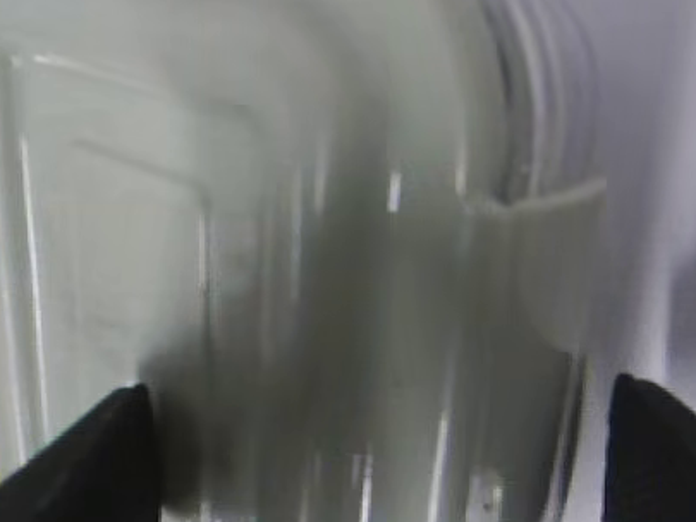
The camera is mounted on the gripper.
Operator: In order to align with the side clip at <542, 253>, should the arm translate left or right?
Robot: Hmm, right.
